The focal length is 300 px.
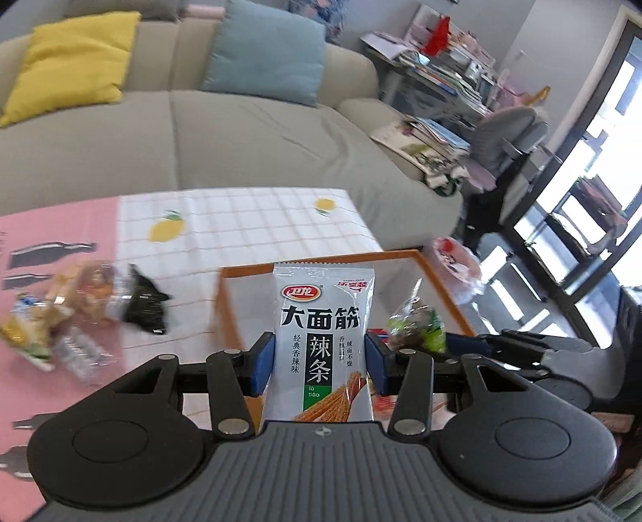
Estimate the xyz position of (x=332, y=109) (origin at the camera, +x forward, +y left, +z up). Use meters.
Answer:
(1.236, -0.047, 0.733)

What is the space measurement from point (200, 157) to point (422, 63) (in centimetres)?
127.1

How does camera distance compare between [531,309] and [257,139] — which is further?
[531,309]

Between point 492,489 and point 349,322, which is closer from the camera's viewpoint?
point 492,489

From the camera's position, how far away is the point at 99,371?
260 mm

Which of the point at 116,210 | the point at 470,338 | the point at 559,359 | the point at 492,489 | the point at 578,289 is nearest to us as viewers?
the point at 492,489

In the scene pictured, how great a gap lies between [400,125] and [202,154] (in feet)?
2.691

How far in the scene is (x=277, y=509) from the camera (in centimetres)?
3.8

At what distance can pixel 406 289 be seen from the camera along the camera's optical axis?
0.462 meters

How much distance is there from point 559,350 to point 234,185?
1.955 ft

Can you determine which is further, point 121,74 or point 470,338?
point 121,74

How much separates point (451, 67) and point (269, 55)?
3.732 feet

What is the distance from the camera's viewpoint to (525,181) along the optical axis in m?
1.048

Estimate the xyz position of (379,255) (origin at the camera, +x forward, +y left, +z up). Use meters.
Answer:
(0.395, -0.076, 0.018)

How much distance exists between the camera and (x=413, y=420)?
0.062 meters

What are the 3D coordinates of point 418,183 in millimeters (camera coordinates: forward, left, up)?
(948, -323, 289)

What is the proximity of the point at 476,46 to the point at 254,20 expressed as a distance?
4.334 feet

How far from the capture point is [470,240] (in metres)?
1.309

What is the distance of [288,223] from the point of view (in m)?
0.548

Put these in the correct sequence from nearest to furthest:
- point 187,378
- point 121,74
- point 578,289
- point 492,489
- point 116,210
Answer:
point 492,489, point 187,378, point 116,210, point 121,74, point 578,289

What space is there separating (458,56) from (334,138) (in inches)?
45.32

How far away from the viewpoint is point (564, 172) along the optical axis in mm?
1529

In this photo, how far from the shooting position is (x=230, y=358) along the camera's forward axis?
9.9 cm
